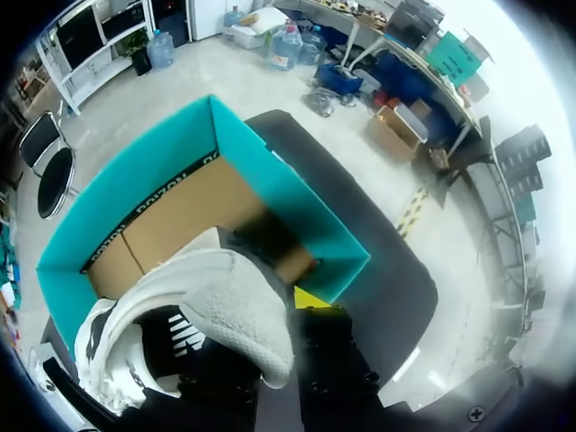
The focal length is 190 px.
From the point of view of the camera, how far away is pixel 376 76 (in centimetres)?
153.2

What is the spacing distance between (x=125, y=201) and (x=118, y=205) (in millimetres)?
14

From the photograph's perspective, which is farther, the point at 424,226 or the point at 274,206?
the point at 424,226

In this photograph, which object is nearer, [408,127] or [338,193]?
[338,193]

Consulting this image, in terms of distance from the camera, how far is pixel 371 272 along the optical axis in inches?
14.05

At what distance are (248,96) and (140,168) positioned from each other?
144.1 centimetres

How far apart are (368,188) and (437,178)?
836 millimetres

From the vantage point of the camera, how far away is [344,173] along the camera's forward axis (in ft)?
1.30

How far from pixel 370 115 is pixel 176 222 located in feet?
6.17

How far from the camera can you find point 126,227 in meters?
0.27

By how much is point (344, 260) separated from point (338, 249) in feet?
0.06

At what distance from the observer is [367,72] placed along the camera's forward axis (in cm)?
156.2

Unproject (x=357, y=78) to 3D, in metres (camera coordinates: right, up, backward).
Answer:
(0.660, 1.292, -1.399)

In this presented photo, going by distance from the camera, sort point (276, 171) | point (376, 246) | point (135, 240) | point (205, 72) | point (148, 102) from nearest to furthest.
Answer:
1. point (276, 171)
2. point (135, 240)
3. point (376, 246)
4. point (148, 102)
5. point (205, 72)

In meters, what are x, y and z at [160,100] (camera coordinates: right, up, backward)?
(-1.076, 0.992, -1.167)

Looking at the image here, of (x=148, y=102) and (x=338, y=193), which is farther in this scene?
(x=148, y=102)

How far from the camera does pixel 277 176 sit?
0.772ft

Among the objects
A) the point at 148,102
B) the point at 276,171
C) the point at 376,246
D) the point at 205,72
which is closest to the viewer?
the point at 276,171

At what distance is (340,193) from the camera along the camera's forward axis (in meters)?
0.38

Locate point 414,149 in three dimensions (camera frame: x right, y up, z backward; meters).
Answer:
(1.058, 0.559, -1.300)

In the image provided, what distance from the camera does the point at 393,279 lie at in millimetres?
365

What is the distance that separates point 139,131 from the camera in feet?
3.51

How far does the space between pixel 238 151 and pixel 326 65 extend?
1758 mm
